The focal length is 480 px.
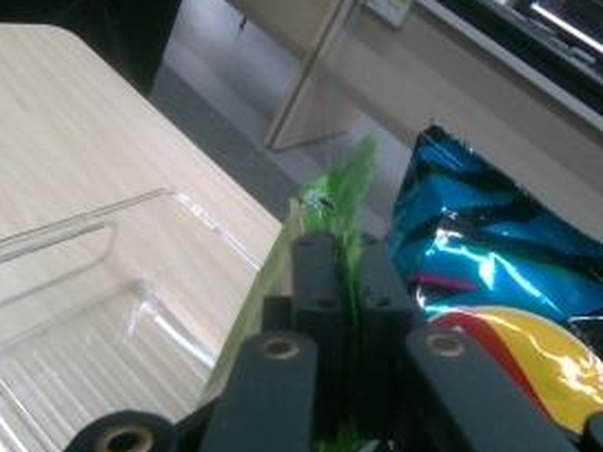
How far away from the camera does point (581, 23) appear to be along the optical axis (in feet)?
4.80

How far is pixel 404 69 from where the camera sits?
1405 millimetres

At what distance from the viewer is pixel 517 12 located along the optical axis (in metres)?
1.55

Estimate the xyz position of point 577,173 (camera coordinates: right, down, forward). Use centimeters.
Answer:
(70.8, -13.3, 125.4)

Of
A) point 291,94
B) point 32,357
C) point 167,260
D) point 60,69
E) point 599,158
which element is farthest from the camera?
point 291,94

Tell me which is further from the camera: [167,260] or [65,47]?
[65,47]

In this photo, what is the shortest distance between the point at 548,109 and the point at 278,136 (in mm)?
838

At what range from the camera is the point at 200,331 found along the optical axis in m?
0.30

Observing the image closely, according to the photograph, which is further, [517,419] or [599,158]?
[599,158]

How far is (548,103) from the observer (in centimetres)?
123.5

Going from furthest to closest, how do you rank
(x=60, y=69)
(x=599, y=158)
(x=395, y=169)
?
(x=395, y=169) > (x=599, y=158) > (x=60, y=69)

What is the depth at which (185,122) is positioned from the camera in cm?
161.0

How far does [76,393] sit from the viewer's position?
236 mm

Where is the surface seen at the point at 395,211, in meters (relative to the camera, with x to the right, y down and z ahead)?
(0.032, -0.005, 0.165)

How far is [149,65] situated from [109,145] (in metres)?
1.05

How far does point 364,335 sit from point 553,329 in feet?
0.23

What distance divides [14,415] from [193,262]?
146mm

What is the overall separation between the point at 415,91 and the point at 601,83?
66.0cm

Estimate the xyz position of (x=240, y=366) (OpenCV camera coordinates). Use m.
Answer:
(-0.008, 0.019, 0.064)

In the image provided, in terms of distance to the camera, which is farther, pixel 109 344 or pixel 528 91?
pixel 528 91

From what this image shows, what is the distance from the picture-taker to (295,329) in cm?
7.7

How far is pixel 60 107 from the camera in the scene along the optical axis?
0.39m

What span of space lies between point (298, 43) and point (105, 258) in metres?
1.40
